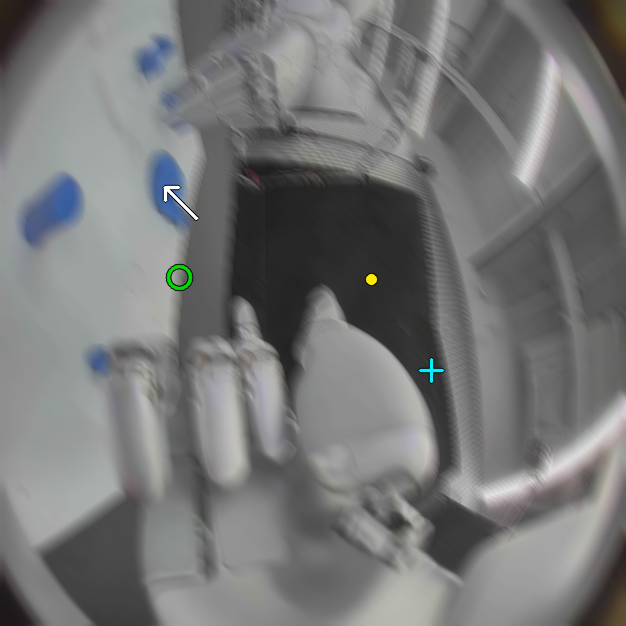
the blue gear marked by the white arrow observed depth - 15.2 cm.
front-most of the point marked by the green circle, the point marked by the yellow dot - The point marked by the green circle.
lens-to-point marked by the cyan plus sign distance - 115.1 cm.
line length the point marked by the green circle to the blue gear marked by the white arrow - 11.4 cm.
